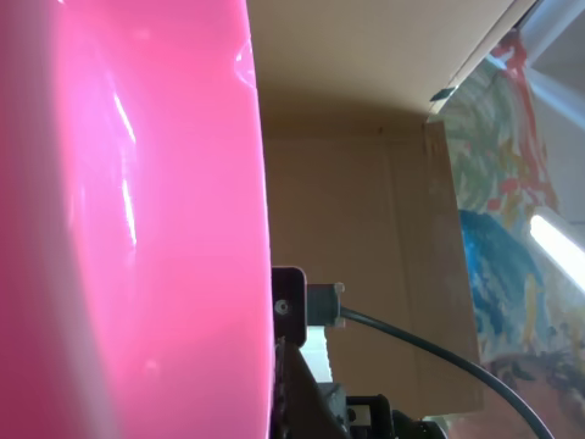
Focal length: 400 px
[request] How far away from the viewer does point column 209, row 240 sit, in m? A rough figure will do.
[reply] 0.07 meters
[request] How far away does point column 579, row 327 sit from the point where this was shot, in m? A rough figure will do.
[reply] 2.41 meters
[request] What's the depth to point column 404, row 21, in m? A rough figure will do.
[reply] 0.59 meters
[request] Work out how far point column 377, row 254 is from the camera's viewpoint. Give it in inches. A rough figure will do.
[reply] 34 inches
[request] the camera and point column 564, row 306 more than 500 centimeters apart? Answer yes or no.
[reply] no
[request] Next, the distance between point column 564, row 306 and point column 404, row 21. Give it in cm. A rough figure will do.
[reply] 250 centimeters
